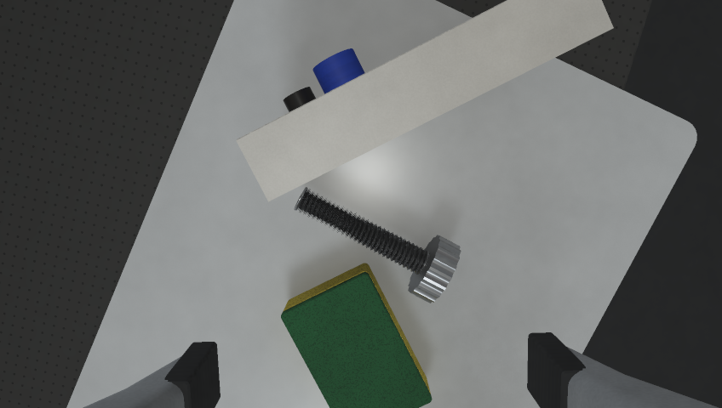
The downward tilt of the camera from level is 83°.
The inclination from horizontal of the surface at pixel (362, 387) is 0°.
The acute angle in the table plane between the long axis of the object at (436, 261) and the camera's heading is 67°.
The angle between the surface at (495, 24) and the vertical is 90°.
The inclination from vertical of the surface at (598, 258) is 90°.
